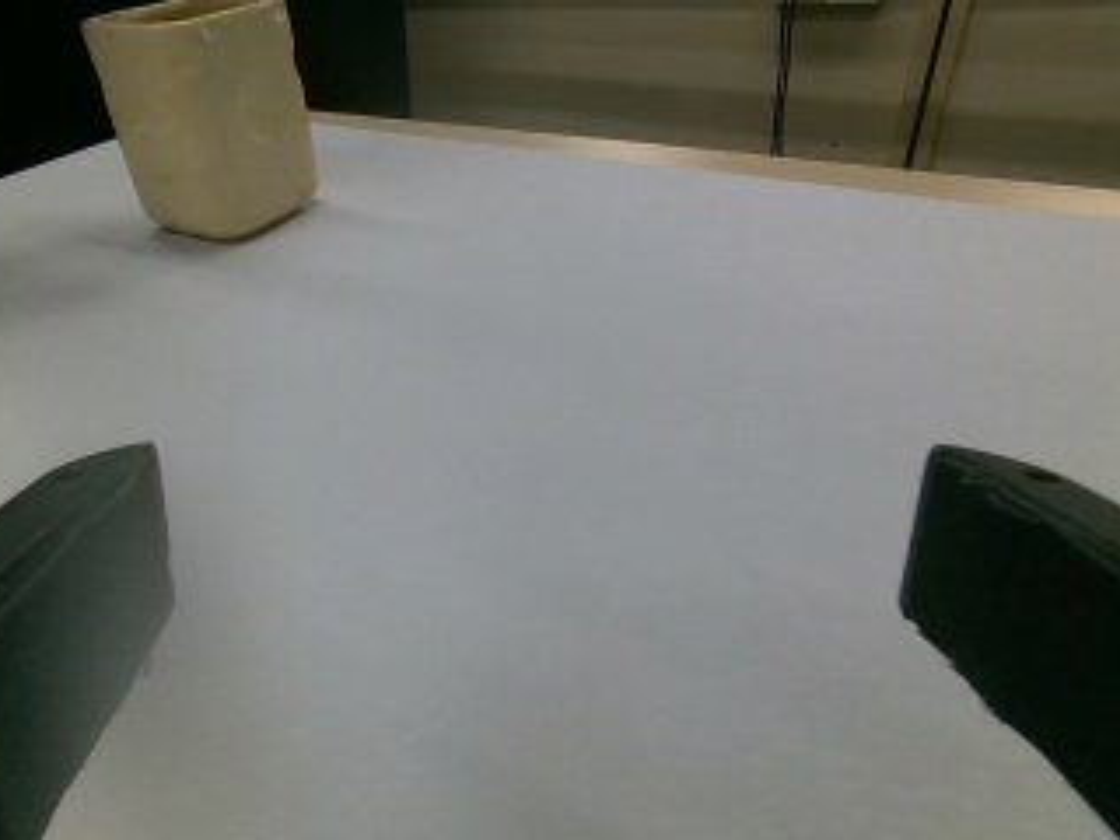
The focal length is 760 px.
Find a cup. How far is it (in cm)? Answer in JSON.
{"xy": [194, 57], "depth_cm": 35.2}
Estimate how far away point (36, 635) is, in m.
0.06
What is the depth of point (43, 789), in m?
0.07
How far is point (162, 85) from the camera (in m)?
0.36
